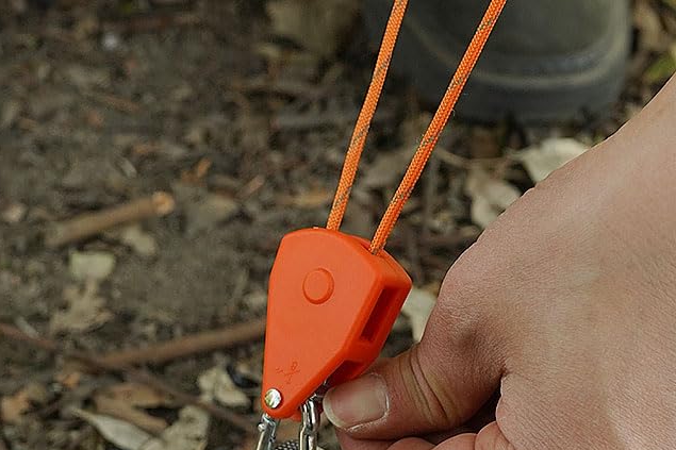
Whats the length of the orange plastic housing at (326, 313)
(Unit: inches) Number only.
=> 2.0
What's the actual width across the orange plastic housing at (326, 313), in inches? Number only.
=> 1.3
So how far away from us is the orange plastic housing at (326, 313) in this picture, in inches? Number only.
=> 16.3
